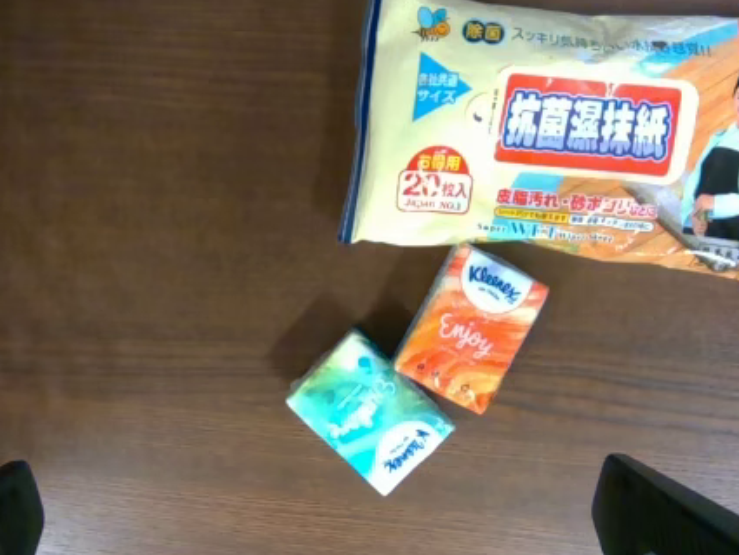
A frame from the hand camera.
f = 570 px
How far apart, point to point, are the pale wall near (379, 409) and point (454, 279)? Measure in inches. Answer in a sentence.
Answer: I can't see the pale wall here.
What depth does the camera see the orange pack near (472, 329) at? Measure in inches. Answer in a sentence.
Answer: In camera coordinates, the orange pack near (472, 329) has a depth of 11.6 inches.
